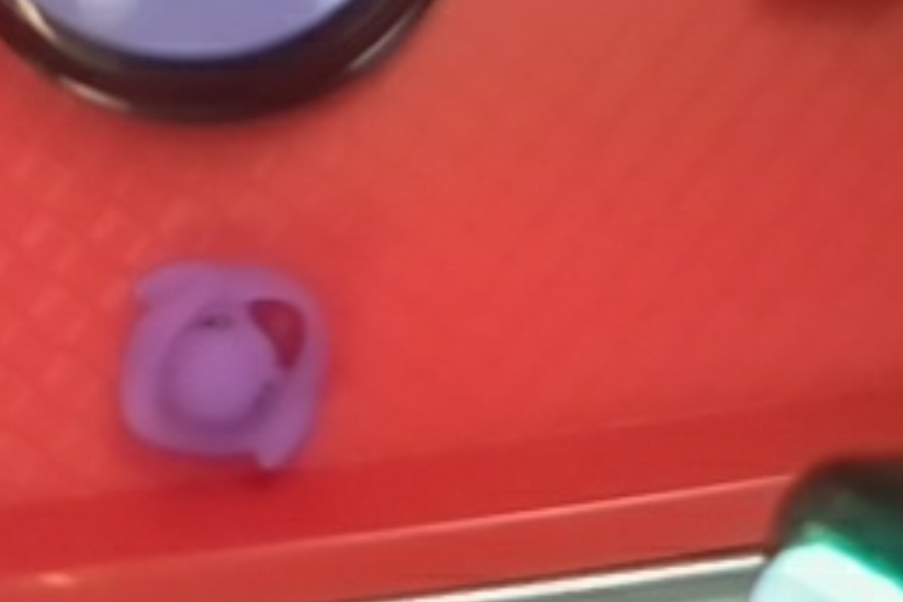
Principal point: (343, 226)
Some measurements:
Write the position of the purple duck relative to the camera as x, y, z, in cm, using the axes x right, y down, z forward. (-1.7, 2.1, 17.3)
